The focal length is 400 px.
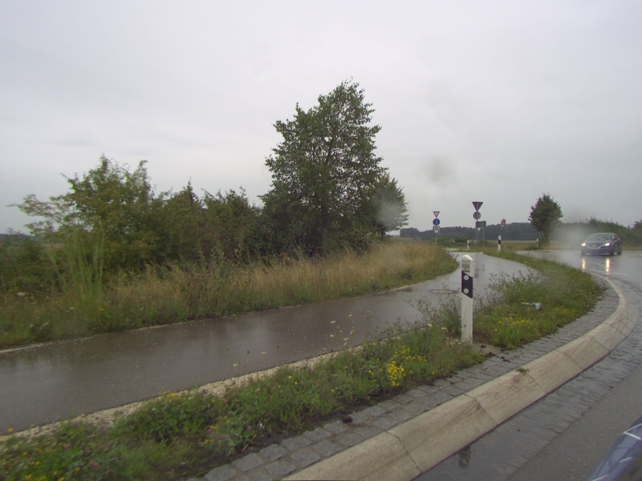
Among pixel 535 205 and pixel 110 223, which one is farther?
pixel 535 205

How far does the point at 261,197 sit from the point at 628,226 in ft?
171

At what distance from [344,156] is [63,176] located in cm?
820

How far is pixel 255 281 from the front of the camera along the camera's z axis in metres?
7.29

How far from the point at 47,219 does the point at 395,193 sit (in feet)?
85.1

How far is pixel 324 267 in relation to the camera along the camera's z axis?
9797mm

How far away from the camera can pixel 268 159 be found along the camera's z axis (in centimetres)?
1409

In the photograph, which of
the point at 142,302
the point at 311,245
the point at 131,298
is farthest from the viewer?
the point at 311,245

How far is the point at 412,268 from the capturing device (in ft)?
37.0

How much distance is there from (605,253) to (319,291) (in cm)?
2516

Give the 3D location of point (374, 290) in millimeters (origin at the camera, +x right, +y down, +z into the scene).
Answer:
(1153, 1041, 8673)

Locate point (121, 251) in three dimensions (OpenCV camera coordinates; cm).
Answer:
(-498, 27, 989)

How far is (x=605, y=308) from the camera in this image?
22.9ft

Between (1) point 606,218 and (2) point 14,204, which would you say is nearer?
(2) point 14,204

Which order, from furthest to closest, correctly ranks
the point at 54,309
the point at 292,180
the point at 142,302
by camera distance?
the point at 292,180
the point at 142,302
the point at 54,309

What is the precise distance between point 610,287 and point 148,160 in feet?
40.9

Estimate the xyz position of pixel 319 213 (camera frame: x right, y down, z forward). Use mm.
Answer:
(-60, -952, 14635)

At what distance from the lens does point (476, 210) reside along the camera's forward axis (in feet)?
104

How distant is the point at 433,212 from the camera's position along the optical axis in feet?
117

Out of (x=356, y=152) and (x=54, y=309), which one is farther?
(x=356, y=152)

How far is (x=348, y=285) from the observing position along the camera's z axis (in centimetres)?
828

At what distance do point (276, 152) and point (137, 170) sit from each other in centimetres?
454

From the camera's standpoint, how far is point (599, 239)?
25.2 meters
